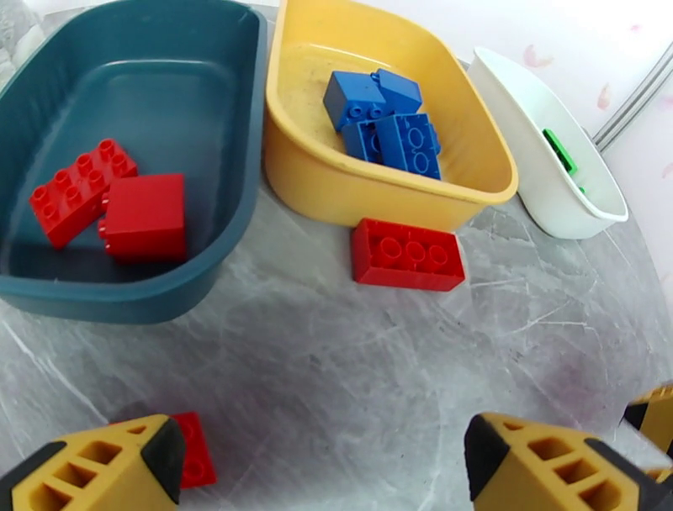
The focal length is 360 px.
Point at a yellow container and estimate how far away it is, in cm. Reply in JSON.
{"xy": [325, 36], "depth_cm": 28.9}
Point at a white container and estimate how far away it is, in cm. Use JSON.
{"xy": [585, 210], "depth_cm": 23.5}
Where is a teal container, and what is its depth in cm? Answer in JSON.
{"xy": [162, 76], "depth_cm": 22.8}
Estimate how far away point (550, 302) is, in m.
0.250
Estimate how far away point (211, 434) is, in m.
0.140
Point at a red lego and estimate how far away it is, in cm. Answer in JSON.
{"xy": [394, 254], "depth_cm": 19.5}
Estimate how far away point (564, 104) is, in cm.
50.4
